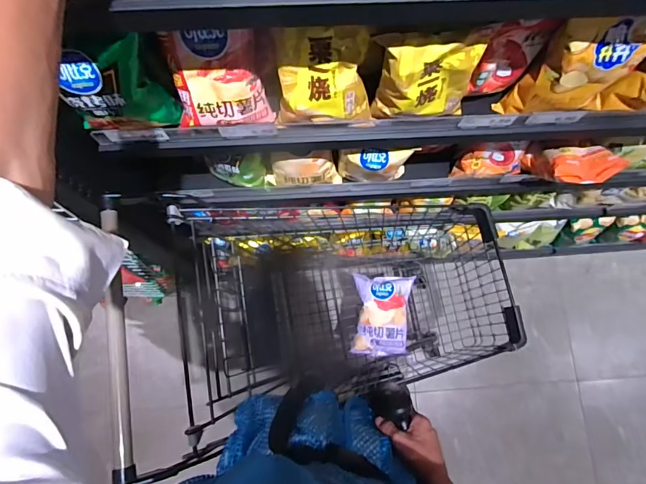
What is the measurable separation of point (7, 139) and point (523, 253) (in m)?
1.49

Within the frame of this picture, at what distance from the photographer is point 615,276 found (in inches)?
62.66

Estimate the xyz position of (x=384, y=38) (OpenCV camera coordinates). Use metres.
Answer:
(0.077, -0.249, 0.502)

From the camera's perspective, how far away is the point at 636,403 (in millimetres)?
1392

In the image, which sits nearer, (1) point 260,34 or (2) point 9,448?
(2) point 9,448

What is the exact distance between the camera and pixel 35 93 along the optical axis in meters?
0.27

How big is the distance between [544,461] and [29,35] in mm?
1728

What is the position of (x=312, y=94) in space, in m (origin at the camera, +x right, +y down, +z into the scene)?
(-0.015, -0.212, 0.590)

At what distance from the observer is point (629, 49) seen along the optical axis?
1.757ft

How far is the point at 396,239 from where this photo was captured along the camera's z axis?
4.175 feet

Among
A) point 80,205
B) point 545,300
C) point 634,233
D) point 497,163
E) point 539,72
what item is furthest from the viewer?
point 545,300

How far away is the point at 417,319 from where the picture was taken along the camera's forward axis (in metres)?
1.31

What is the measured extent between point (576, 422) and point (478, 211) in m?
1.04

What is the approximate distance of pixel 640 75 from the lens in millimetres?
600

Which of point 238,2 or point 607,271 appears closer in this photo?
point 238,2

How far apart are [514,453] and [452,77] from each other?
4.551 ft

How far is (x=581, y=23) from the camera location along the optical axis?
502mm

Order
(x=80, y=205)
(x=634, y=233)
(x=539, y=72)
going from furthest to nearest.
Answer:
(x=634, y=233) → (x=80, y=205) → (x=539, y=72)

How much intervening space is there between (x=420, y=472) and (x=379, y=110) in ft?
1.78

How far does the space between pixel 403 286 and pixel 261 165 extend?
469mm

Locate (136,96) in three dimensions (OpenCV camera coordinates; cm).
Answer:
(-26.2, -20.4, 57.9)

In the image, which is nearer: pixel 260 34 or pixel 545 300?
pixel 260 34

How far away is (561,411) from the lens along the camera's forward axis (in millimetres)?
1412
